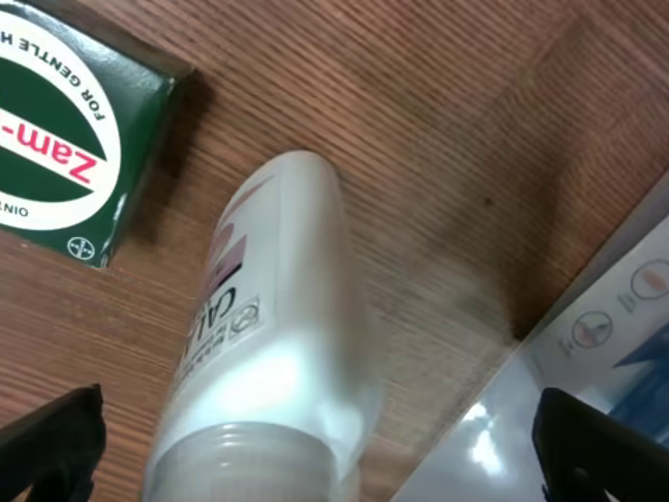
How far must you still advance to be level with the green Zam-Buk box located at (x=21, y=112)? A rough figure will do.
4 cm
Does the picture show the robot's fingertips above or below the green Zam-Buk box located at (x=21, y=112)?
below
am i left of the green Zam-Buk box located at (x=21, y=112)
no
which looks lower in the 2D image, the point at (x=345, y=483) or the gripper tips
the point at (x=345, y=483)
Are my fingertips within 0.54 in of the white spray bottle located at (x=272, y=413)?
no
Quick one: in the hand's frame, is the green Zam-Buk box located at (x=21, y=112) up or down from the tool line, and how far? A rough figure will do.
5 cm up
